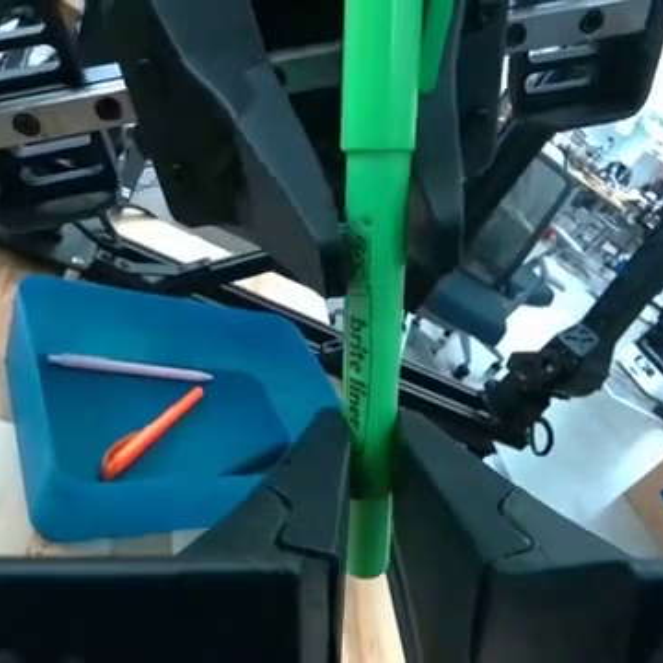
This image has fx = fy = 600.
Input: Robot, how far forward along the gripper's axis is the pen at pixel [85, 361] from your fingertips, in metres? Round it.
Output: 0.35 m forward.
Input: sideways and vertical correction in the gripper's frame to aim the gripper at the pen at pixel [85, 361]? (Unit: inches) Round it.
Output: Move the gripper 8 in to the left and 5 in down.
